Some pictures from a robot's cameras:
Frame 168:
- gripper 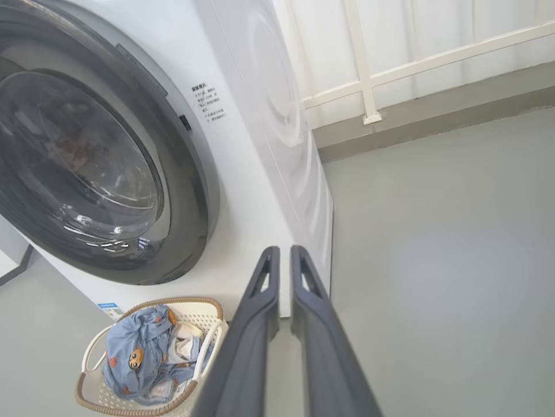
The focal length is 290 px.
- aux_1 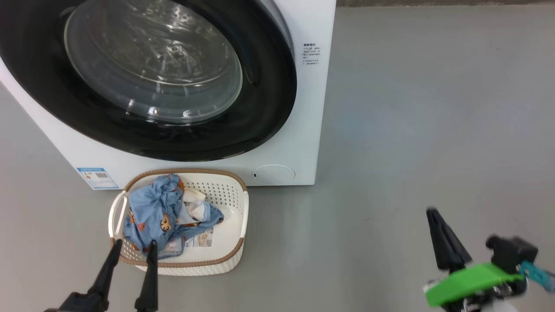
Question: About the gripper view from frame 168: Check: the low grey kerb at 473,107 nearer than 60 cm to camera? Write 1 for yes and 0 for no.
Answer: 0

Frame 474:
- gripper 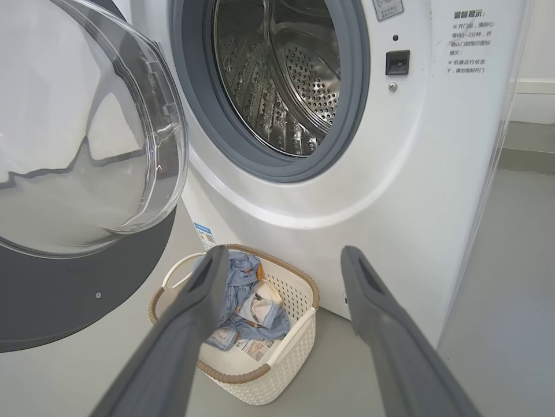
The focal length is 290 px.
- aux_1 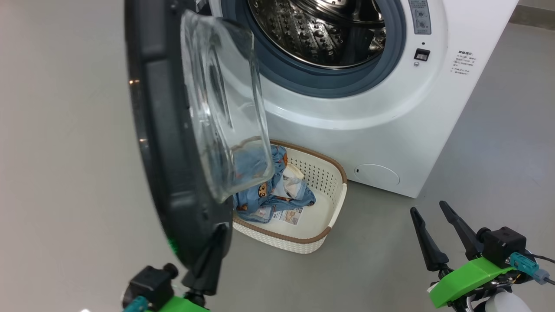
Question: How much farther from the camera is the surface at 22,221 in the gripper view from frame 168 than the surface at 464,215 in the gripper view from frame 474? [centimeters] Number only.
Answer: 23.2

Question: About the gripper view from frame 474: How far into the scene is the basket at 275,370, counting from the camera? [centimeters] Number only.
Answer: 39.0

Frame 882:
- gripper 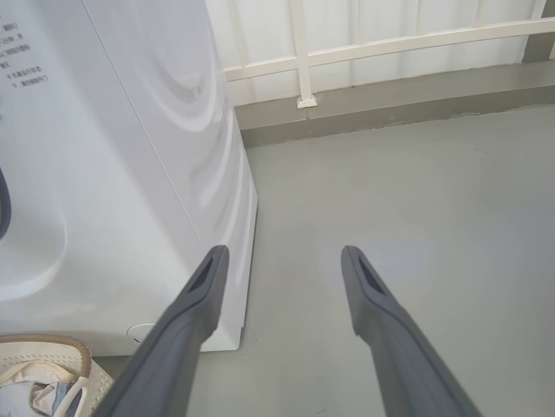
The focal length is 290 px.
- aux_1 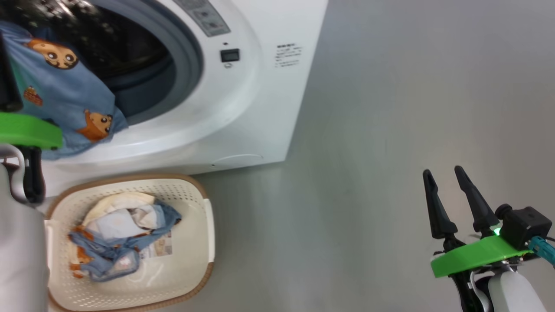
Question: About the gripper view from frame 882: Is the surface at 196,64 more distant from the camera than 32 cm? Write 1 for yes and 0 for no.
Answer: 1

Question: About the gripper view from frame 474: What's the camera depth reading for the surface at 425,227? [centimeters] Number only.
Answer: 32.9

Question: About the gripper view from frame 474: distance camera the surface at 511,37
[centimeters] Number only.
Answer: 20.0

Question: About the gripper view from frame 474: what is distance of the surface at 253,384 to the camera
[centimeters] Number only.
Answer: 37.3

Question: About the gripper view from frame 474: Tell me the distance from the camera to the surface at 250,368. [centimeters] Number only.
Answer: 50.5

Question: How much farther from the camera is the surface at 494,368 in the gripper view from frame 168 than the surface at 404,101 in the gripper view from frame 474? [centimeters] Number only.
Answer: 12.7

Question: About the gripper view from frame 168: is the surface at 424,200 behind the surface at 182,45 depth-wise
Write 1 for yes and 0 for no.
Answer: 1

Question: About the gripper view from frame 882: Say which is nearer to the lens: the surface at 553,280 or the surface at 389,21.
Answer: surface at 553,280

